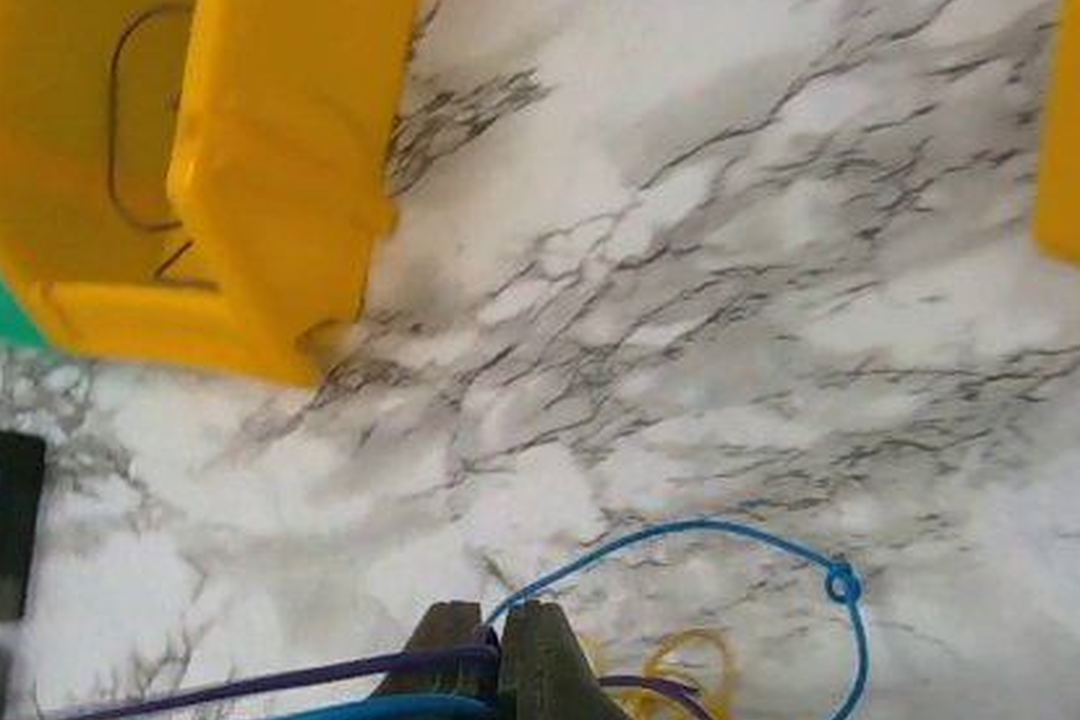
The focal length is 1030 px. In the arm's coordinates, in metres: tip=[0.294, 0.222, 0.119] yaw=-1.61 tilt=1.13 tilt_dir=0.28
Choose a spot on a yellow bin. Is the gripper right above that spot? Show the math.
Yellow bin: at (199, 150)
Where the gripper would land: (776, 642)
Error right in the image ≈ -0.110 m
Error up in the image ≈ 0.120 m
Image right, in the arm's axes = (cos(yaw), sin(yaw)) = (cos(-1.61), sin(-1.61)) = (-0.039, -0.999)
Image up, in the arm's axes = (-sin(yaw), cos(yaw)) = (0.999, -0.039)
Move = error right × image right + error up × image up = -0.110 × (-0.039, -0.999) + 0.120 × (0.999, -0.039) = (0.124, 0.105) m
New position = tip + move = (0.294, 0.222) + (0.124, 0.105) = (0.418, 0.327) m
Distance to move = √(0.124² + 0.105²) = 0.162 m
Lined up (within 0.02 m)? 0.162 ≥ 0.02, so no
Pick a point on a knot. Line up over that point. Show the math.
Knot: at (841, 583)
Where the gripper would land: (776, 642)
Error right in the image ≈ 0.017 m
Error up in the image ≈ 0.013 m
Image right, in the arm's axes = (cos(yaw), sin(yaw)) = (cos(-1.61), sin(-1.61)) = (-0.039, -0.999)
Image up, in the arm's axes = (-sin(yaw), cos(yaw)) = (0.999, -0.039)
Move = error right × image right + error up × image up = 0.017 × (-0.039, -0.999) + 0.013 × (0.999, -0.039) = (0.012, -0.017) m
New position = tip + move = (0.294, 0.222) + (0.012, -0.017) = (0.306, 0.205) m
Distance to move = √(0.012² + (-0.017)²) = 0.021 m
Lined up before moving (within 0.02 m)? 0.021 ≥ 0.02, so no
